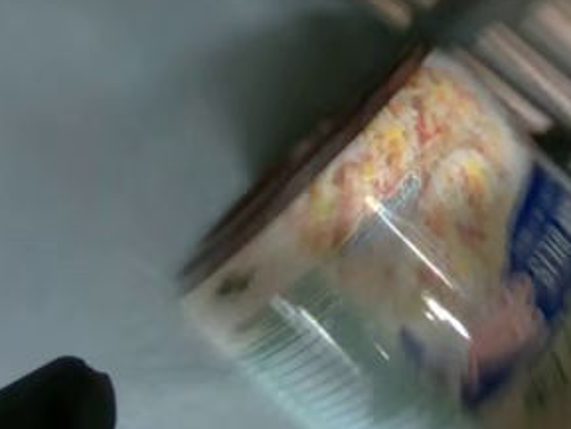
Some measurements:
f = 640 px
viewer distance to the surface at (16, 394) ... 9 centimetres
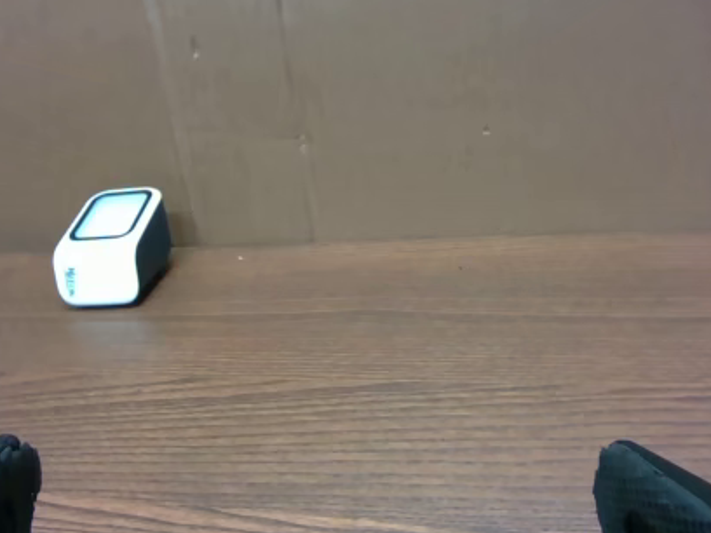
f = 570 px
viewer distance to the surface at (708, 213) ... 57 centimetres
